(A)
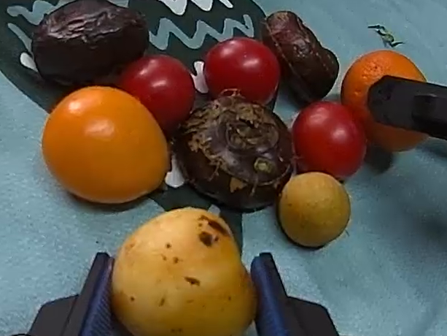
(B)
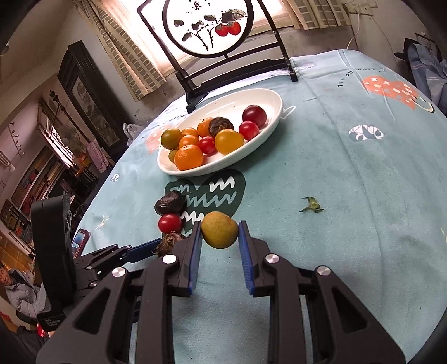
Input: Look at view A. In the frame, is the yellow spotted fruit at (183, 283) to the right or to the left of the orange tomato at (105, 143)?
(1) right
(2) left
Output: 1
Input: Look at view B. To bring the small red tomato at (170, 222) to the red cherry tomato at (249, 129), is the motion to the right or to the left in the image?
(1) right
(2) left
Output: 1
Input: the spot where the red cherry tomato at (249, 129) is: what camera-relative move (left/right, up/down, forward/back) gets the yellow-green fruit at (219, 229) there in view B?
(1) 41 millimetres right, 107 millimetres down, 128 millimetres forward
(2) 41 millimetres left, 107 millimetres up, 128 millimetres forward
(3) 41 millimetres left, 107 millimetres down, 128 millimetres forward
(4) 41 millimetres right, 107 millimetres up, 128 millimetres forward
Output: 4
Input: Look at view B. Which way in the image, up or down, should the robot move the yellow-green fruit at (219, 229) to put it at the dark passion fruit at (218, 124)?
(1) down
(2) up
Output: 2
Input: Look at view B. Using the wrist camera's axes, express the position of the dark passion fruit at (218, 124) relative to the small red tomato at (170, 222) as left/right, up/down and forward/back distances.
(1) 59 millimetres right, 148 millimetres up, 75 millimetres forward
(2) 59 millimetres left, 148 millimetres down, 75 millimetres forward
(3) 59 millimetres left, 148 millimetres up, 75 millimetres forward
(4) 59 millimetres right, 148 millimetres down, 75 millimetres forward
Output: 1
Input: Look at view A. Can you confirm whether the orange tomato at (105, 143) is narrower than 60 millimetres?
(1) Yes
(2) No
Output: 1
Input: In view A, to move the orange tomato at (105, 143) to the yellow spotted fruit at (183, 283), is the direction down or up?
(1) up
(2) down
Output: 2
